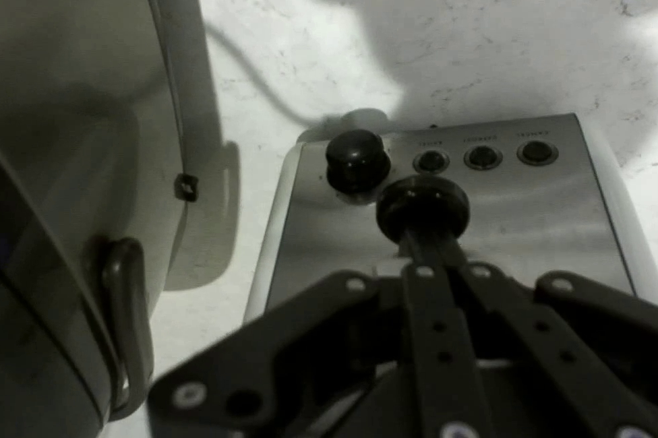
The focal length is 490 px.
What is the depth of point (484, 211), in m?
0.195
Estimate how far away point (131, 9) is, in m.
0.172
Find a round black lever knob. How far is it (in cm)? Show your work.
Pixel: (423, 200)
Endpoints: (375, 211), (470, 204)
Size in the image = √((470 − 375)² + (211 − 204)²) = 95 px
True size ≈ 3.2 cm
Distance from the camera = focal length × true size / size in the image = 490 × 3.2 / 95 = 16.5 cm
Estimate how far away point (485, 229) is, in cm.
18.9
